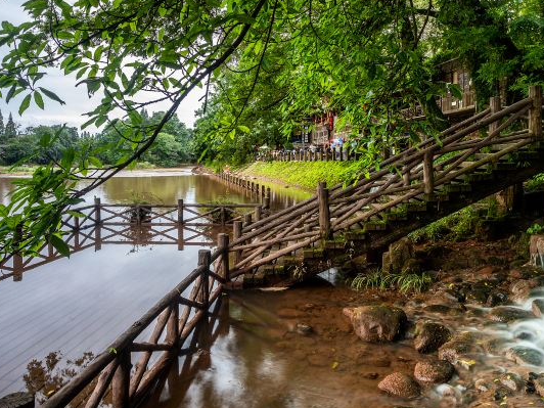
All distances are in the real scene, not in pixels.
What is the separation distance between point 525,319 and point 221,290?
18.1 feet

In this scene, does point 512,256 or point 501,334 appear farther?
point 512,256

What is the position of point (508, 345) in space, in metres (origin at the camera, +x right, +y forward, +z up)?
(3.37, 5.77, -1.98)

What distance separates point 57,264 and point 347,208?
29.0 feet

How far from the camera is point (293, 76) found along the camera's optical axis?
6443 mm

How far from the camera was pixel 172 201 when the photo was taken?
83.1ft

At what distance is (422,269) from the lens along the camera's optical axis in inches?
352

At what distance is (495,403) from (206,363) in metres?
3.75

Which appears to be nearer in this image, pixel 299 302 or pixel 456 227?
pixel 299 302

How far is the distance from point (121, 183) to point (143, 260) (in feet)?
103

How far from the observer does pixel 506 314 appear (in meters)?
6.62

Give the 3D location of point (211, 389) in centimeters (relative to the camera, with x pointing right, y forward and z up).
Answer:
(-78, 539, -237)

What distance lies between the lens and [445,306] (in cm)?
720

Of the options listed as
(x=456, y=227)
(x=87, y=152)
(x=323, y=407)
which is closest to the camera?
(x=87, y=152)

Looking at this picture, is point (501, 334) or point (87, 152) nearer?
point (87, 152)

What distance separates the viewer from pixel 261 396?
5.16 m

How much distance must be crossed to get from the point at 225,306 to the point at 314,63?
210 inches

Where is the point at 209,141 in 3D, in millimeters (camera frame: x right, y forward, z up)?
(-623, 3866, 627)

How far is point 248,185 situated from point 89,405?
27.1 metres

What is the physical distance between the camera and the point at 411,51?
112 inches

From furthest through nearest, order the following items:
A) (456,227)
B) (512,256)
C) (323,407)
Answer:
1. (456,227)
2. (512,256)
3. (323,407)

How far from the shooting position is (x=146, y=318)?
5051 millimetres

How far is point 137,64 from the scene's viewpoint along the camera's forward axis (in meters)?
1.73
